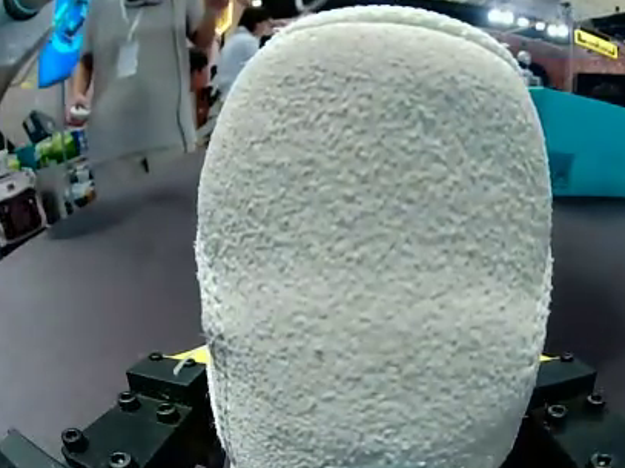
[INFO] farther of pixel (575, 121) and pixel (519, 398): Pixel (575, 121).
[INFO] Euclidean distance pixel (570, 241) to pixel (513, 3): 673 centimetres.
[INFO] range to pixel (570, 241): 22 centimetres.
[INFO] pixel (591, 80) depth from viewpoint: 370 centimetres.
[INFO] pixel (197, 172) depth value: 55 centimetres.
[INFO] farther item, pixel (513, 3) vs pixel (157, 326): Pixel (513, 3).
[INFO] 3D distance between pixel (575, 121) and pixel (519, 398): 41 centimetres.
